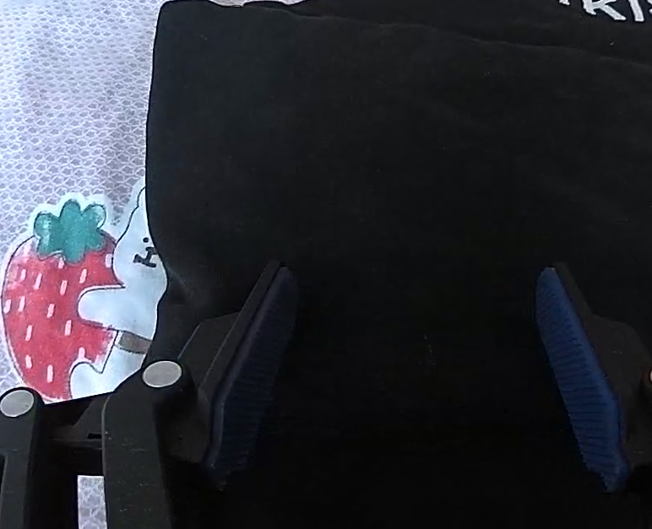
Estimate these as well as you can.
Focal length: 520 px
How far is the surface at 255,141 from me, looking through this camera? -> approximately 15.7 cm
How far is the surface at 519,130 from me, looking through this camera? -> approximately 15.8 cm
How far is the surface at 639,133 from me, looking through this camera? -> approximately 16.0 cm
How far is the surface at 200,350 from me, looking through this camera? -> approximately 9.6 cm
